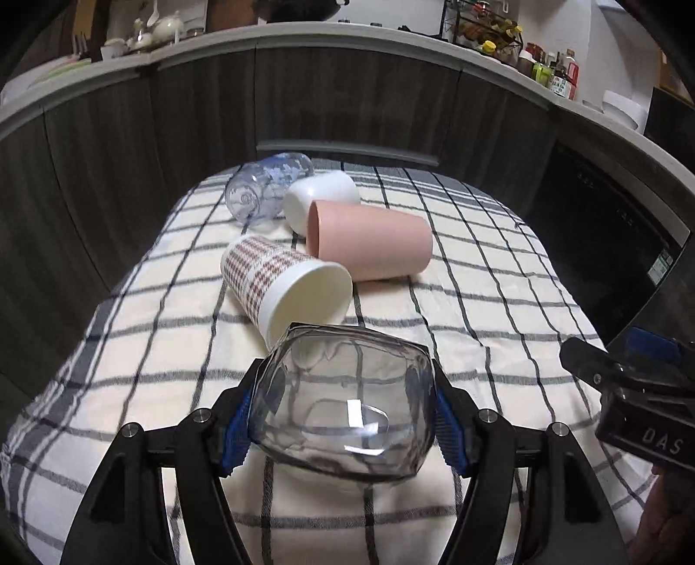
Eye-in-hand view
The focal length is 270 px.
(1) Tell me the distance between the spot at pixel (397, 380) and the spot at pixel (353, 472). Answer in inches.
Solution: 1.5 in
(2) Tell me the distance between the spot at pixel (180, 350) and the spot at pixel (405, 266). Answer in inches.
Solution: 8.0 in
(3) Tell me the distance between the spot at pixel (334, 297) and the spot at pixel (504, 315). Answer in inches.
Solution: 7.2 in
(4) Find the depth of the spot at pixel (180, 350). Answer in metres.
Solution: 0.179 m
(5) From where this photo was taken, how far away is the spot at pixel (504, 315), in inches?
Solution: 9.5 in
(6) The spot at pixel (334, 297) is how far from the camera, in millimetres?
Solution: 187 mm
